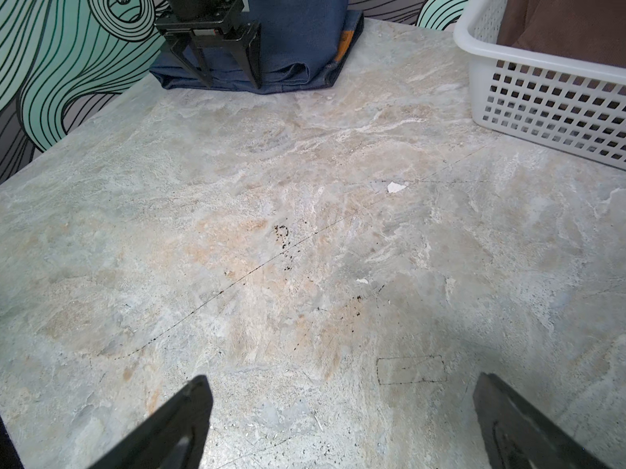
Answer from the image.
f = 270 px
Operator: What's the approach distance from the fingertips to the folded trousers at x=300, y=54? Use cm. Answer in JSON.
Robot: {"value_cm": 42.4}
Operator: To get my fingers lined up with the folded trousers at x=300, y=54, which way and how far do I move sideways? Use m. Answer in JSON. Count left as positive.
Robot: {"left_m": 0.060}
